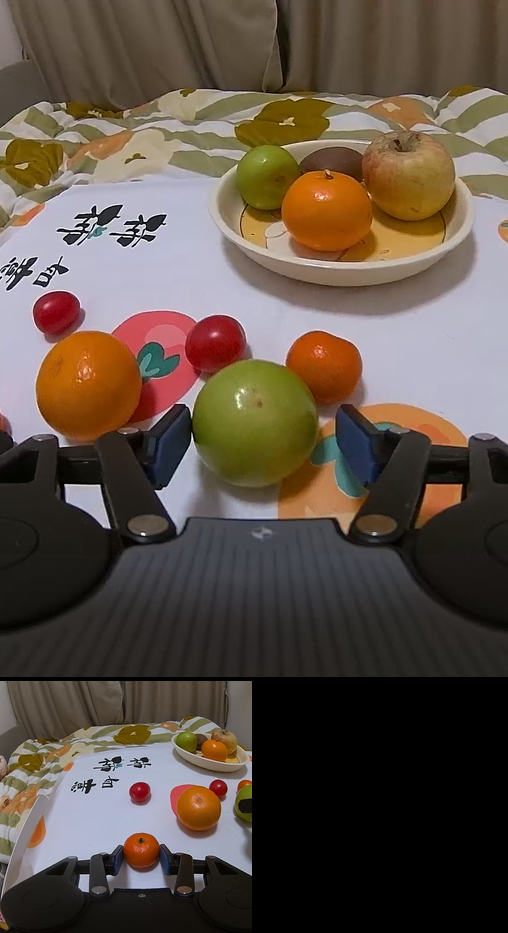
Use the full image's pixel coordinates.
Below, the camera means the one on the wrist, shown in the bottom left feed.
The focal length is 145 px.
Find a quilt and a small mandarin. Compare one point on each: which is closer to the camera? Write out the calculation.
Quilt: pixel (37, 762), depth ≈ 77.1 cm
Small mandarin: pixel (141, 849), depth ≈ 13.2 cm
Comparison: 13.2 < 77.1
Answer: small mandarin
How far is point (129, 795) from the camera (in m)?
0.235
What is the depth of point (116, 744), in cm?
82.9
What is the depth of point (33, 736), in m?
1.059
